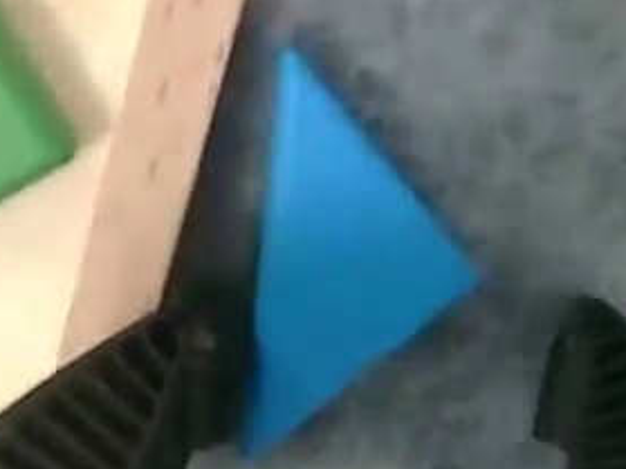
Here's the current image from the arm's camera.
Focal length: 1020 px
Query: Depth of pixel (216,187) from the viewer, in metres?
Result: around 0.117 metres
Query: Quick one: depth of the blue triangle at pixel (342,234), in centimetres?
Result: around 11.4 centimetres
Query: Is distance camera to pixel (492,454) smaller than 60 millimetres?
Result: nope
